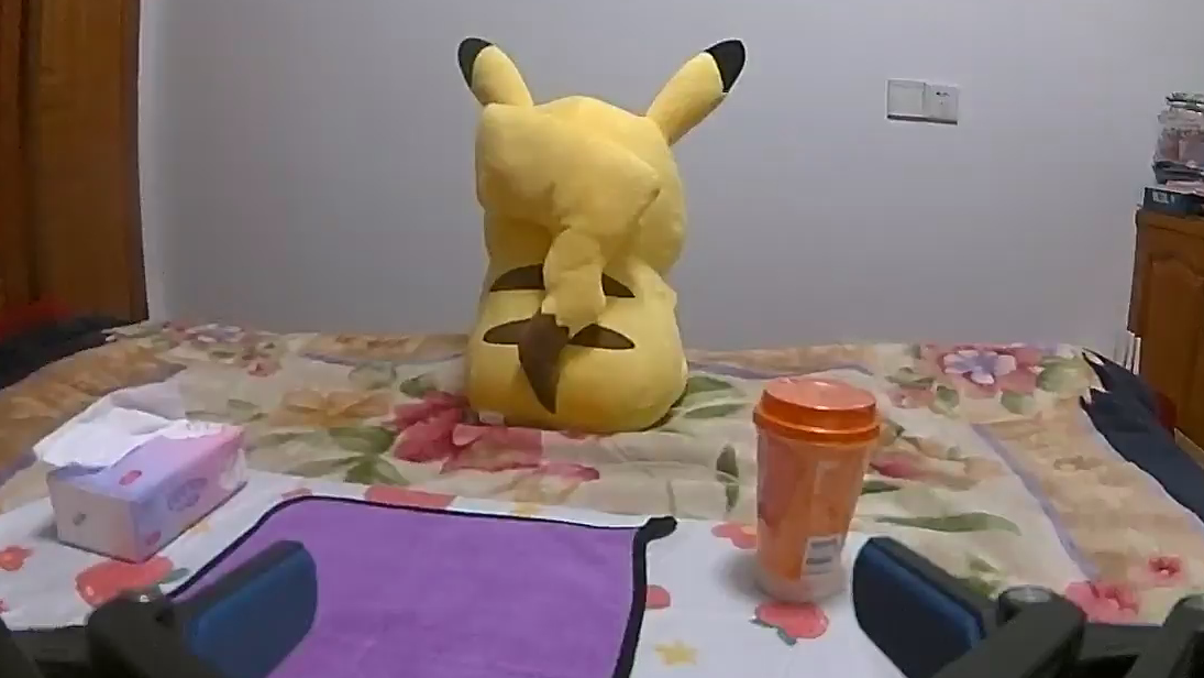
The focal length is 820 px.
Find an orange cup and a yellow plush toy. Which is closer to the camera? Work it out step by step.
Orange cup: pixel (814, 425), depth ≈ 47.6 cm
Yellow plush toy: pixel (575, 341), depth ≈ 82.4 cm
Comparison: 47.6 < 82.4
Answer: orange cup
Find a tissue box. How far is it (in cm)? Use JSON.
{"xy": [123, 510], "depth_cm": 49.3}
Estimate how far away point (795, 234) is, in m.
1.794
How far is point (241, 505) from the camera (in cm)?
61.3
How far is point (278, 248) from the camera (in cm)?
196.2
